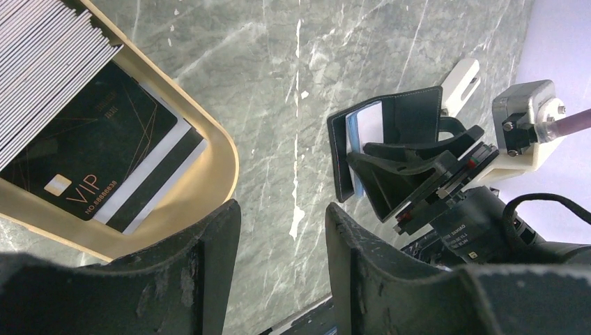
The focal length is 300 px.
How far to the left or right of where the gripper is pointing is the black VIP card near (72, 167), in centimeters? Left 12.5 cm
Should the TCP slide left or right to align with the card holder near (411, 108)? Right
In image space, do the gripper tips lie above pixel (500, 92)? No
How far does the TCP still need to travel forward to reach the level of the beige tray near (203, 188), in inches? About 1.9 in
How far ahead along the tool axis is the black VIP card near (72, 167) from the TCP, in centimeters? About 3.0 cm
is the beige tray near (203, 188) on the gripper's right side No
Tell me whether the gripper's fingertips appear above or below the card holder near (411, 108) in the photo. Below
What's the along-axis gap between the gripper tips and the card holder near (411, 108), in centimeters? About 22.4 cm
